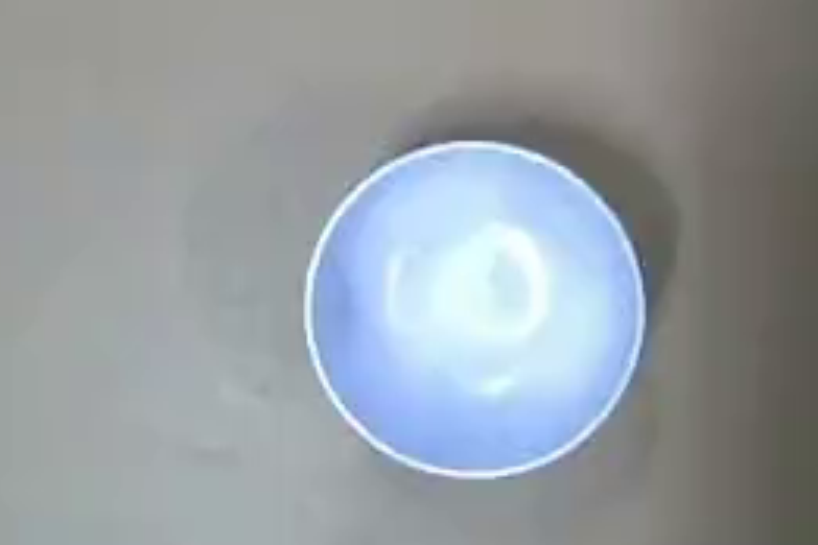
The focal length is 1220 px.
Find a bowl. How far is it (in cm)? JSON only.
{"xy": [477, 295], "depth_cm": 53.3}
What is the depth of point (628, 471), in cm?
55.3
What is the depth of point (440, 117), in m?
0.54
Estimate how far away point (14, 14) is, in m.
0.53
